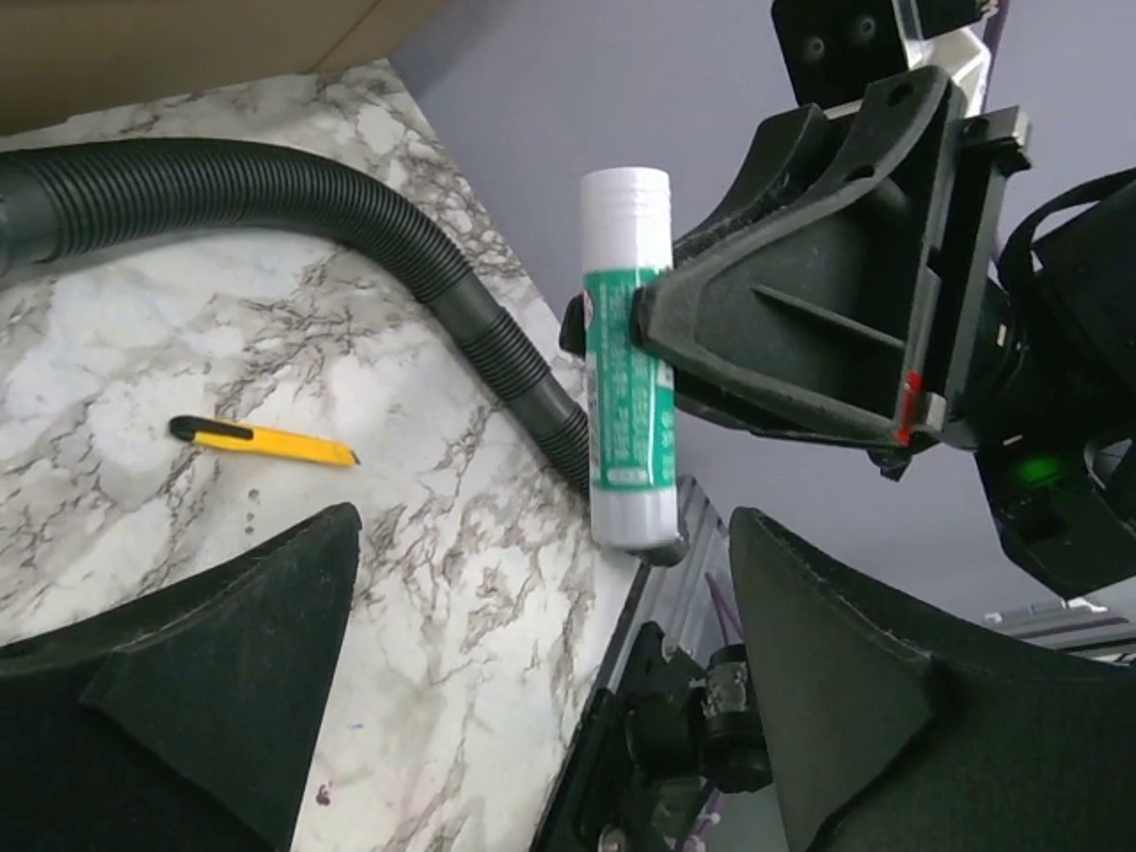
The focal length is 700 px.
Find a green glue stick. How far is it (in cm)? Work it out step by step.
Position in the image: (625, 203)
Edge pixels: (625, 169), (636, 548)
Size in pixels = sqrt((636 - 625)^2 + (548 - 169)^2) = 379 px
Real size: about 8.0 cm
Distance from the camera = focal length * real size / size in pixels = 700 * 8.0 / 379 = 14.8 cm
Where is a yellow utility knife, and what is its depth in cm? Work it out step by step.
Position in the image: (196, 430)
Edge pixels: (168, 426), (356, 457)
Size in pixels = sqrt((356 - 168)^2 + (457 - 426)^2) = 191 px
Real size: about 10.4 cm
Distance from the camera = focal length * real size / size in pixels = 700 * 10.4 / 191 = 38.1 cm
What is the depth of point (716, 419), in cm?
20.5
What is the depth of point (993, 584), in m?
0.718
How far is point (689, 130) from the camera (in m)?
0.582
